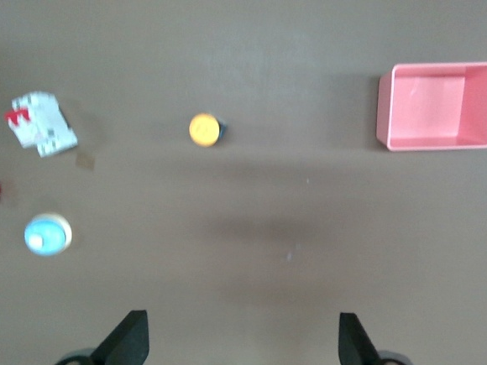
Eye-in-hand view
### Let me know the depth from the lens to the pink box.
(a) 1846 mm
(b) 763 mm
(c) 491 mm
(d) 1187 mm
c

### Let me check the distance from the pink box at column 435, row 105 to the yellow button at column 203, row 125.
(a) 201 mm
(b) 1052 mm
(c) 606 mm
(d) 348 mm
d

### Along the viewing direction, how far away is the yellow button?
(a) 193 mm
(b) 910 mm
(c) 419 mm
c

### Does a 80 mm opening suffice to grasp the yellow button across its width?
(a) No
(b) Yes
b

